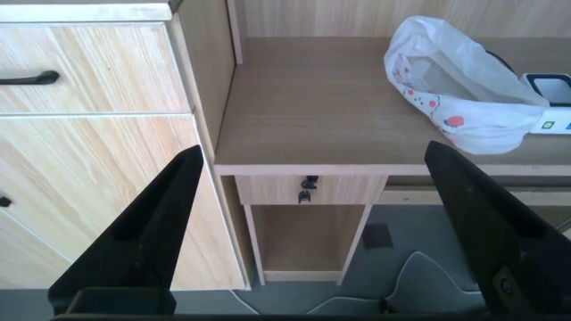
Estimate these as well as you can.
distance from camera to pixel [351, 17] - 0.73 m
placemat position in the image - no placemat in view
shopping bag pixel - [455, 85]
